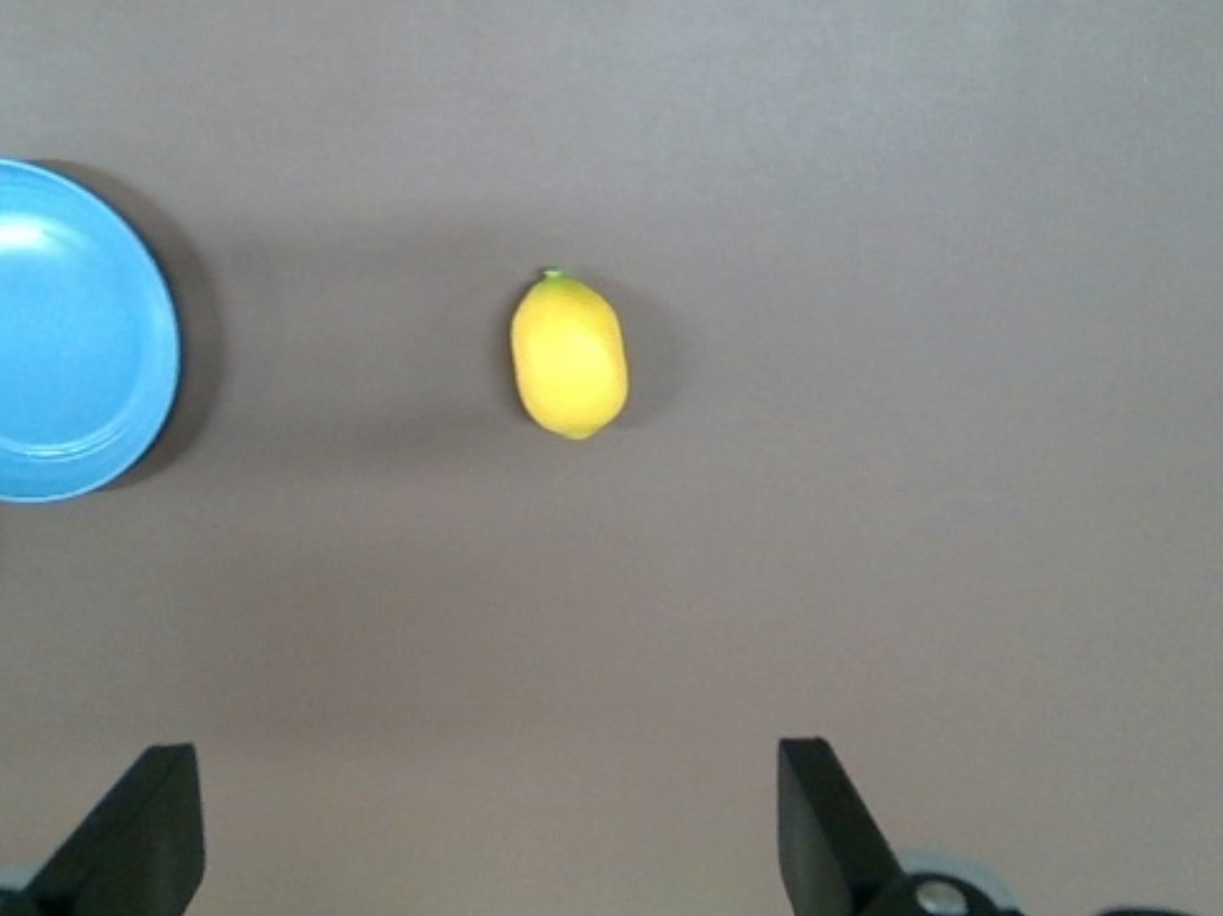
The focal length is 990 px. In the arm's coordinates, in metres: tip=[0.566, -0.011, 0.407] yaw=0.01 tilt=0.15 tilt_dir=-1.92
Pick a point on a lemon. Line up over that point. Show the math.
Lemon: at (569, 366)
Going straight down, the gripper lands at: (565, 337)
Error right in the picture ≈ 0.002 m
Error up in the picture ≈ -0.015 m
Picture right, in the arm's axes = (cos(yaw), sin(yaw)) = (cos(0.01), sin(0.01)) = (1.000, 0.010)
Picture up, in the arm's axes = (-sin(yaw), cos(yaw)) = (-0.010, 1.000)
Move = error right × picture right + error up × picture up = 0.002 × (1.000, 0.010) + (-0.015) × (-0.010, 1.000) = (0.002, -0.015) m
New position = tip + move = (0.566, -0.011) + (0.002, -0.015) = (0.568, -0.026) m
Distance to move = √(0.002² + (-0.015)²) = 0.015 m
Already lined up (within 0.02 m)? 0.015 < 0.02, so yes
